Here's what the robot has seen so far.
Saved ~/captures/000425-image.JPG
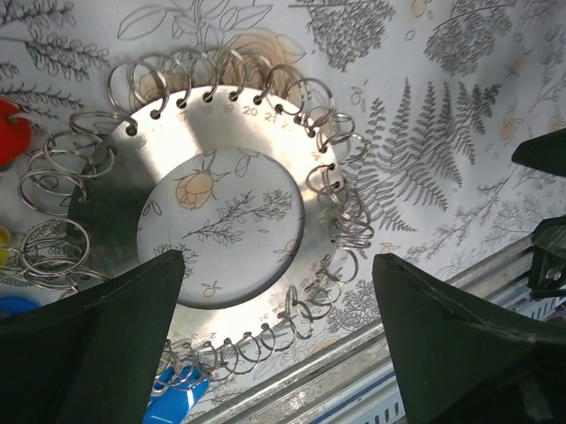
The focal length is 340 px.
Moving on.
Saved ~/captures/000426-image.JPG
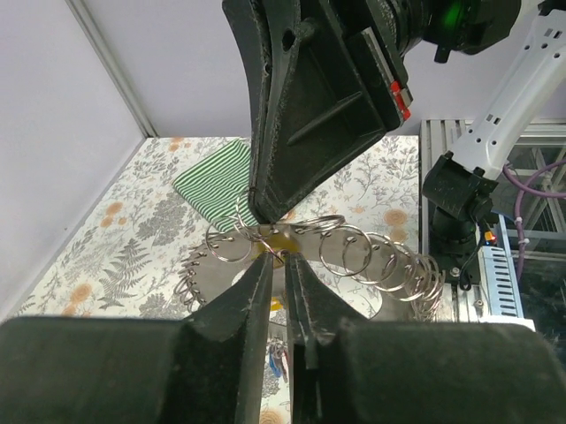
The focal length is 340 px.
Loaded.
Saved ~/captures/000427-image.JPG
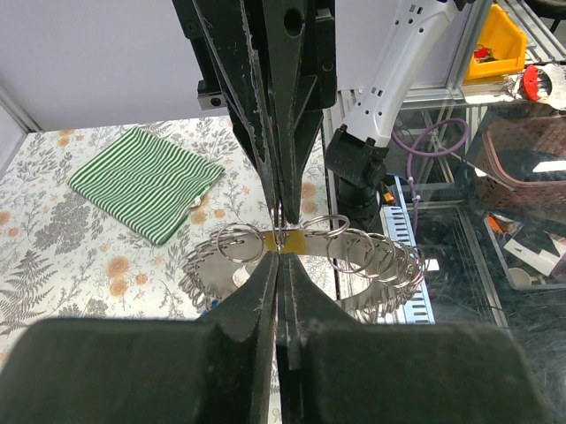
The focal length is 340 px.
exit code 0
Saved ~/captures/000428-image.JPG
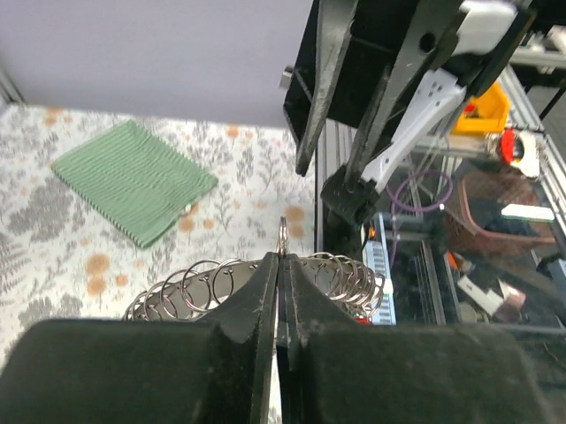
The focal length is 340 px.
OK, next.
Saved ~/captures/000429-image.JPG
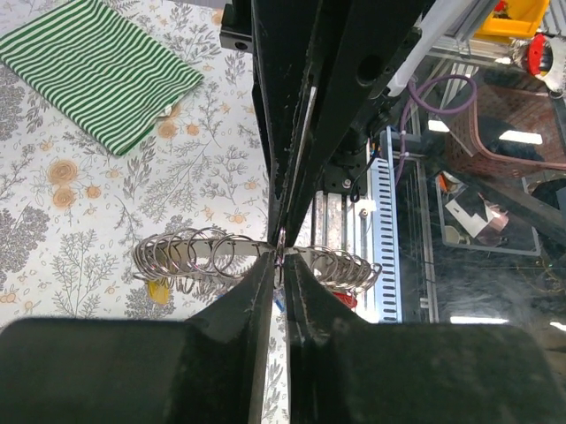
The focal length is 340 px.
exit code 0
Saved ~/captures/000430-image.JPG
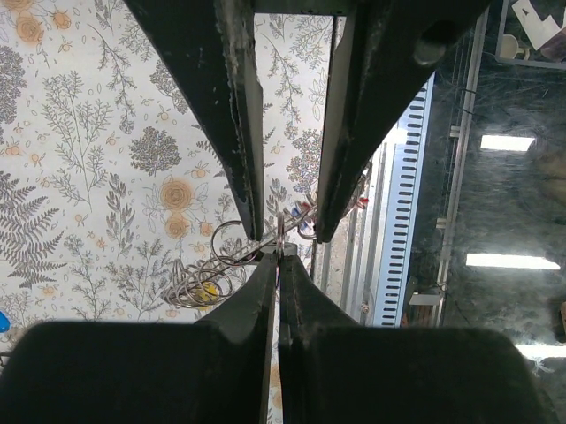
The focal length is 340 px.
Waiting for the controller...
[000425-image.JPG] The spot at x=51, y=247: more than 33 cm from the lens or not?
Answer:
no
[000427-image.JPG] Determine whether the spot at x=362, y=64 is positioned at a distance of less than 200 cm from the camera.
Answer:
yes
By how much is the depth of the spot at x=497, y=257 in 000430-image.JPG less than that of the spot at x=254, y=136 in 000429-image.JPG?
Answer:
7.9 cm
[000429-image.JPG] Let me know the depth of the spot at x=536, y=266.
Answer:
about 54.5 cm
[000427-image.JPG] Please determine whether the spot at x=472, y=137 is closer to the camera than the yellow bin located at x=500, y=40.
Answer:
yes
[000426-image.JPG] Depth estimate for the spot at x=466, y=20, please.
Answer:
about 22.9 cm
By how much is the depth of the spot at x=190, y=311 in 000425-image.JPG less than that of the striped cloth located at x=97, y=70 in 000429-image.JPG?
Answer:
36.5 cm
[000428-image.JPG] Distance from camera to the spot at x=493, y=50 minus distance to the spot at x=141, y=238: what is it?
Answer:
about -14.9 cm
